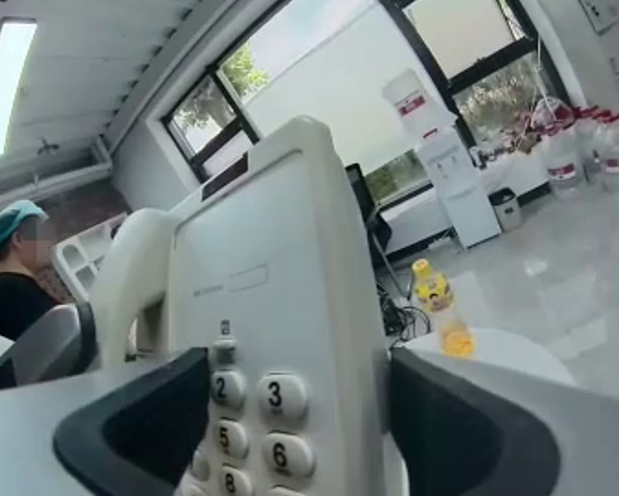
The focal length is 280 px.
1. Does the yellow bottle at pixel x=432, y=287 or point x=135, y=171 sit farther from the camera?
point x=135, y=171
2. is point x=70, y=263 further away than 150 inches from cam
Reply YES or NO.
NO
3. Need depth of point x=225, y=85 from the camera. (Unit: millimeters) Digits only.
2609
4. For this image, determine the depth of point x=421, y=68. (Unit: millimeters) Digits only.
2076
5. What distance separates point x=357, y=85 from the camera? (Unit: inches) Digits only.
91.6
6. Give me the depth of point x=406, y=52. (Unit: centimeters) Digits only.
204.4
